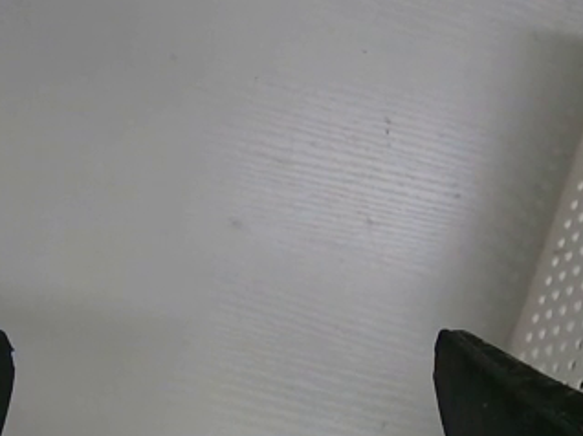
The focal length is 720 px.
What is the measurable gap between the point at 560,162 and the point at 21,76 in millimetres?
247

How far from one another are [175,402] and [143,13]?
0.17m

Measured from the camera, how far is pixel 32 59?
11.72 inches

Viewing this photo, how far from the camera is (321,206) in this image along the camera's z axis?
324 millimetres

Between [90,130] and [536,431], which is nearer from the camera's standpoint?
[536,431]

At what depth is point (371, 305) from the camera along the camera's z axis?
328 millimetres

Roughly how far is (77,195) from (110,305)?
1.93 inches

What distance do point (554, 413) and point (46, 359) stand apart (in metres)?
0.25

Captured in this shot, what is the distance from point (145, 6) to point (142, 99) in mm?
40

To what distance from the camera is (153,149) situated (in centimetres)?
30.8

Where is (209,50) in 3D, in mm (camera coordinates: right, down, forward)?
(-36, -72, 314)

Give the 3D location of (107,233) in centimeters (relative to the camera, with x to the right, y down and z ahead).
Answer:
(-7.9, 0.7, 30.3)

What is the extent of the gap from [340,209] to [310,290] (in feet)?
0.13

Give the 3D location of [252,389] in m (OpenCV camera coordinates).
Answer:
(-0.018, 0.077, 0.316)

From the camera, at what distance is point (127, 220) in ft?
1.00

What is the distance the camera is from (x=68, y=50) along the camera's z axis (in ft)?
0.99

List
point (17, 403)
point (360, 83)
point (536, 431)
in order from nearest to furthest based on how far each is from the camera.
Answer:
point (536, 431) < point (17, 403) < point (360, 83)

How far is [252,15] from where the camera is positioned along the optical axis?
318mm

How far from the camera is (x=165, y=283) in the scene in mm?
308

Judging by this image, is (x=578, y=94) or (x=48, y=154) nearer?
(x=48, y=154)

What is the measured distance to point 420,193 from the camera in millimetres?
334

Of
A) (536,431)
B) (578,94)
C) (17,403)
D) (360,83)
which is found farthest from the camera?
(578,94)

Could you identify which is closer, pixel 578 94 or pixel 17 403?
pixel 17 403
